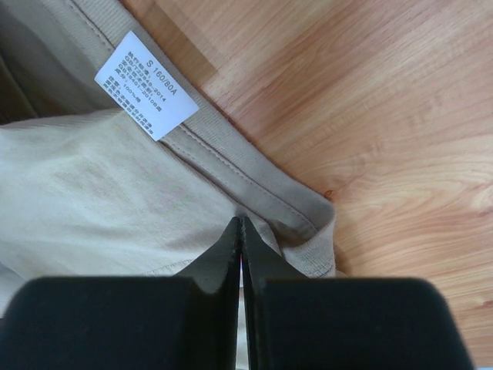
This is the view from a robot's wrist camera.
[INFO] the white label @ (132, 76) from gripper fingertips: 83 millimeters
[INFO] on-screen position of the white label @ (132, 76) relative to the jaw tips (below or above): above
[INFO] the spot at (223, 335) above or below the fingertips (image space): below
